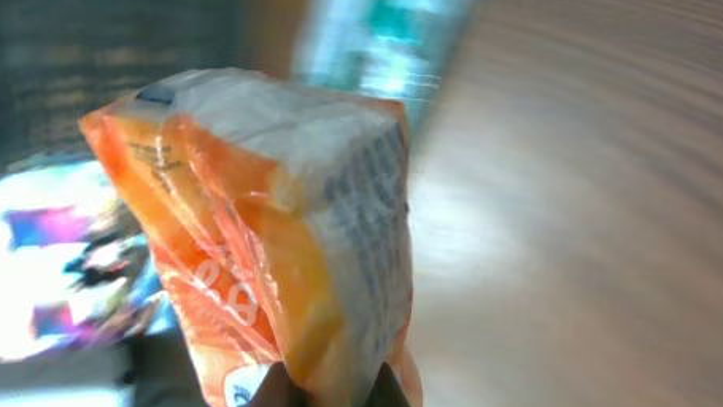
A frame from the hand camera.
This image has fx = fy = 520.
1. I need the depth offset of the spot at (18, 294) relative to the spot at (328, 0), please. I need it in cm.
189.3
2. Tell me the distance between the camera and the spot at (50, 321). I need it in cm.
230.4
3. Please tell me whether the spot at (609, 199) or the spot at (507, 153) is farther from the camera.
spot at (507, 153)
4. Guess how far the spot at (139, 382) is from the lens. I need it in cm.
42.2
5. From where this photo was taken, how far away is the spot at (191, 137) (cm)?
8.3
